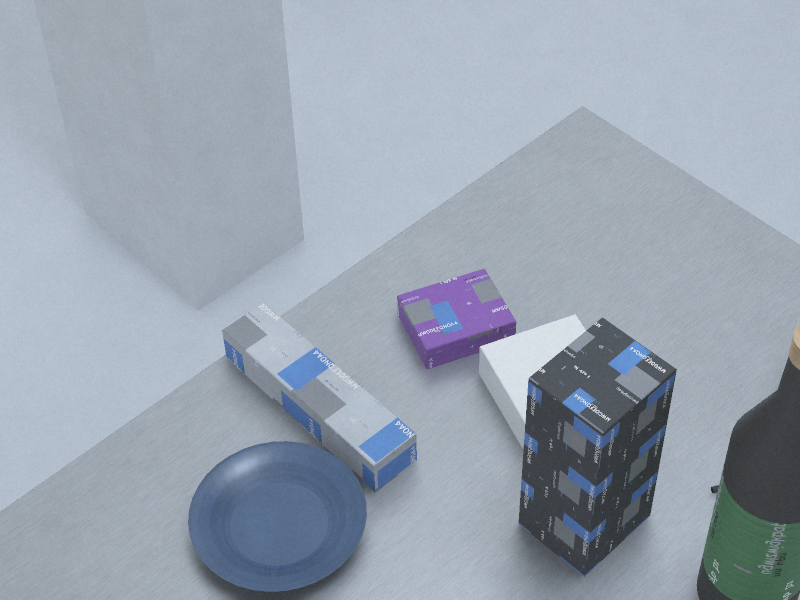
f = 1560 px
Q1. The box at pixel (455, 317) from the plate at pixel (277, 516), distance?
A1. 24 centimeters.

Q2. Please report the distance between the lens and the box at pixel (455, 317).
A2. 135 centimeters.

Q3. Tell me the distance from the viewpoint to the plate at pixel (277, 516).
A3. 125 centimeters.

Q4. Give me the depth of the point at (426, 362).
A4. 134 centimeters.

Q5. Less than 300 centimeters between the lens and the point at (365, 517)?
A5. Yes.

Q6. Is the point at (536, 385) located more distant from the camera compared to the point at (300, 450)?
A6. No.

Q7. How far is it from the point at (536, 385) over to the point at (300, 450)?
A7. 26 centimeters.

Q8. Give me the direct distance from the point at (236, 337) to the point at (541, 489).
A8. 31 centimeters.

